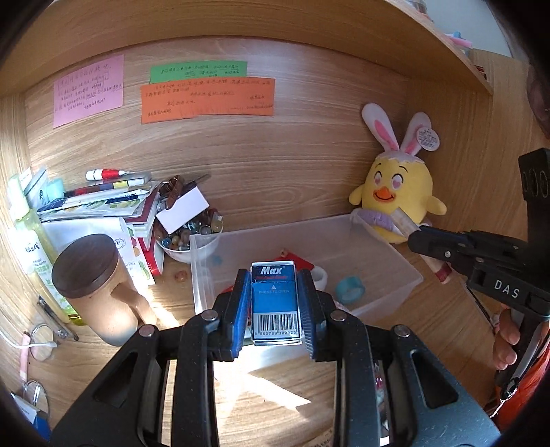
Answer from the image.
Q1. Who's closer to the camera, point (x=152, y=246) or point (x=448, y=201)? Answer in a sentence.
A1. In the depth comparison of point (x=152, y=246) and point (x=448, y=201), the closer one is point (x=152, y=246).

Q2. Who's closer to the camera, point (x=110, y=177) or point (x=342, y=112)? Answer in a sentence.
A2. In the depth comparison of point (x=110, y=177) and point (x=342, y=112), the closer one is point (x=110, y=177).

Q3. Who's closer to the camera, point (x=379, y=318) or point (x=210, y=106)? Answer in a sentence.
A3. In the depth comparison of point (x=379, y=318) and point (x=210, y=106), the closer one is point (x=379, y=318).

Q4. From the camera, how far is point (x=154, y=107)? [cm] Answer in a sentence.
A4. The camera is separated from point (x=154, y=107) by 24 cm.

